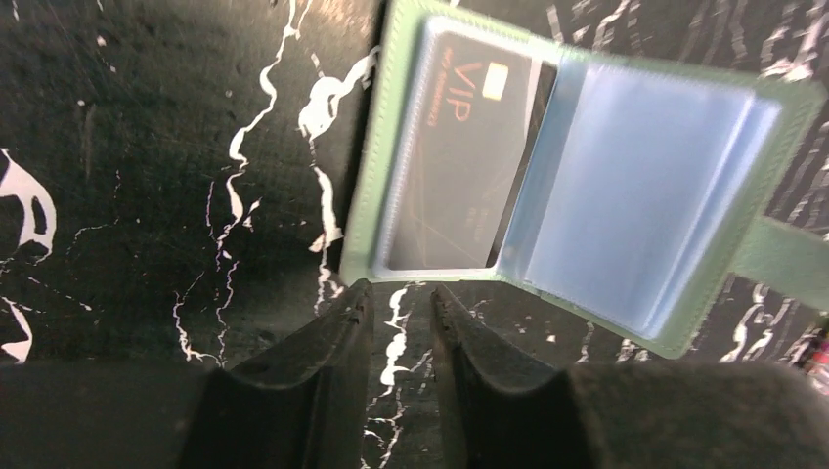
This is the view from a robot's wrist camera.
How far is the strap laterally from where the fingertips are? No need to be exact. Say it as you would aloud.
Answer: One hundred twenty-nine millimetres to the right
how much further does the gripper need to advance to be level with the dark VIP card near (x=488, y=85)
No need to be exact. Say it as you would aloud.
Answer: Sixty millimetres
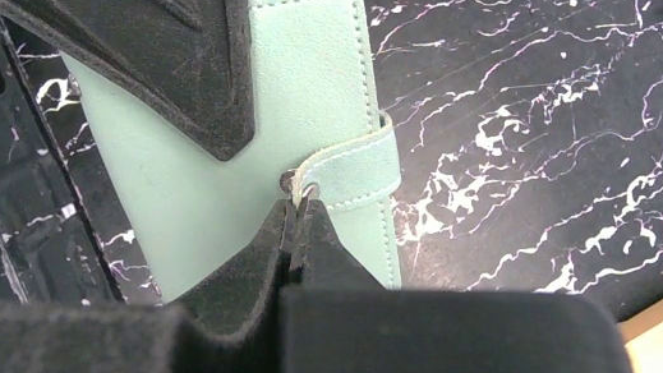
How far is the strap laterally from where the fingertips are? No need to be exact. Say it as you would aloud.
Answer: Sixteen millimetres to the right
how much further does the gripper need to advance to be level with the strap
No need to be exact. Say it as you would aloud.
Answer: Ten millimetres
